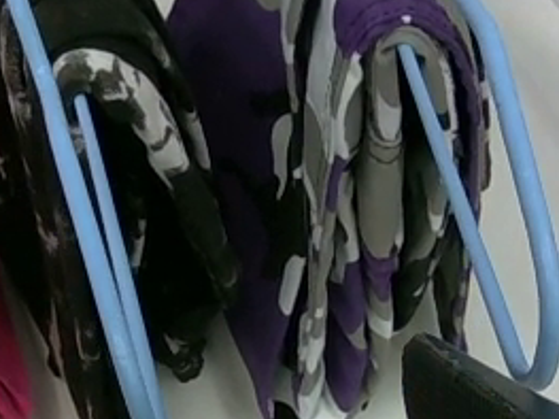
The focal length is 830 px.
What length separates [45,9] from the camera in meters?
0.253

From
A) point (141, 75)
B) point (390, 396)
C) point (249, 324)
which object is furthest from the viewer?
point (390, 396)

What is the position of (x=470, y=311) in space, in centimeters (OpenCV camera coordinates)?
(10.4, 5.7, 47.8)

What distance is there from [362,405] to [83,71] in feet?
0.839

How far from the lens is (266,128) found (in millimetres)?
397

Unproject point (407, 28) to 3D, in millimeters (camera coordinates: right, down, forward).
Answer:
(34, -50, 239)

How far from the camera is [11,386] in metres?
0.375

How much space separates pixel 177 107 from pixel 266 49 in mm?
113

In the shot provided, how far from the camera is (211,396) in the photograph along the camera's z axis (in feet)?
1.493

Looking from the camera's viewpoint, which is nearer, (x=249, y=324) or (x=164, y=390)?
(x=249, y=324)

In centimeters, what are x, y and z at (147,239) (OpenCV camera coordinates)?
(-5.8, 1.3, 36.2)

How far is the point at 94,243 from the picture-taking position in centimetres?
12.9

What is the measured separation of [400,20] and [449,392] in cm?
13.5

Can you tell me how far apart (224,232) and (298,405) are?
113 millimetres

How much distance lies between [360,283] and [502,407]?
0.230 meters

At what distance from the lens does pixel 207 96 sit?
17.36 inches

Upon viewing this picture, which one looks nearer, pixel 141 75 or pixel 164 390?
pixel 141 75

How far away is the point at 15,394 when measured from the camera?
0.380 m

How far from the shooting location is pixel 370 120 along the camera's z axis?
0.265 metres

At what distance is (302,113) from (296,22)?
1.36 inches

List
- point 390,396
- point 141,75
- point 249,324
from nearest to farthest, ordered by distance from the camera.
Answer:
1. point 141,75
2. point 249,324
3. point 390,396

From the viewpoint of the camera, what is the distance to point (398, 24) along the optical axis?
0.239 meters
